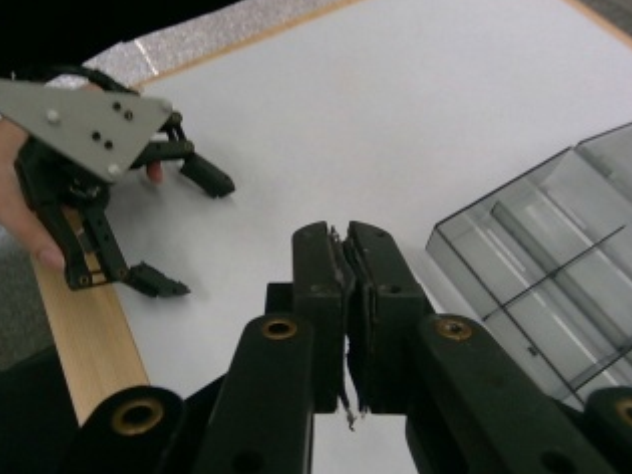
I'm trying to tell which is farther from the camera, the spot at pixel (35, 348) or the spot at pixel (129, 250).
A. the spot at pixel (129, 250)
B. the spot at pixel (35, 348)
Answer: B
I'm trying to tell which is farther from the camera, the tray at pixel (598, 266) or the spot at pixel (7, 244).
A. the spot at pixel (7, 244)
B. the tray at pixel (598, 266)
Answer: A
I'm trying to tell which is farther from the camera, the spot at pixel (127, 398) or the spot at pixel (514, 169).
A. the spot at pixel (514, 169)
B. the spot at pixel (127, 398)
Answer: A
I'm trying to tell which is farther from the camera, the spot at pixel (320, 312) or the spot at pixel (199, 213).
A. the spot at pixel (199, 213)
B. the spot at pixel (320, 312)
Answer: A
